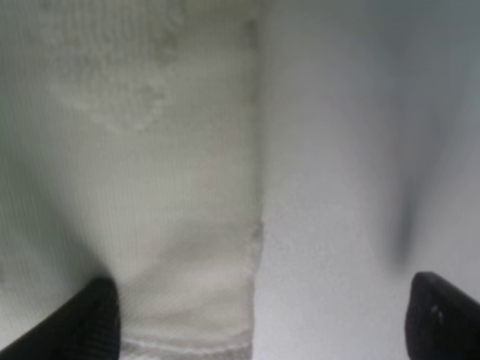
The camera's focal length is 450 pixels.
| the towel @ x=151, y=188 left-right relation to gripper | left |
